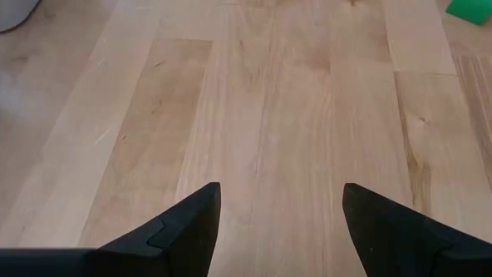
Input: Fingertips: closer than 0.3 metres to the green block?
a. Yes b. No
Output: a
